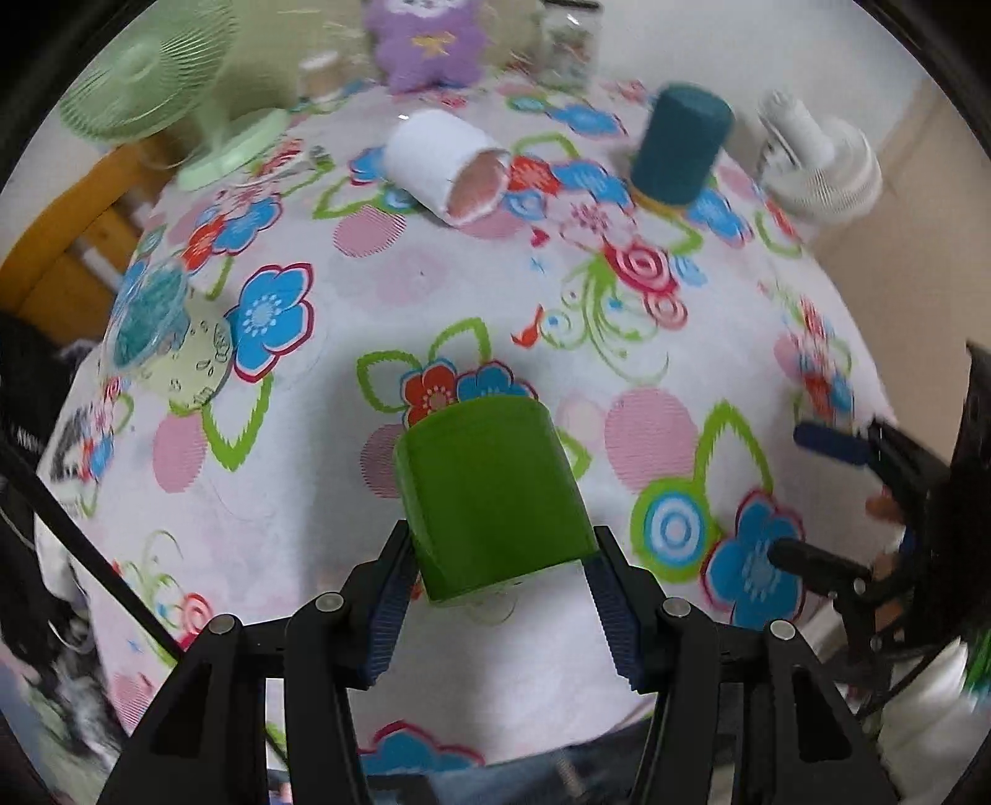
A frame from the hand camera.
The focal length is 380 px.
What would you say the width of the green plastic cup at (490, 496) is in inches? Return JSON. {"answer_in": 1.9}
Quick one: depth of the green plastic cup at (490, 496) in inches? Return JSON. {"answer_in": 3.5}
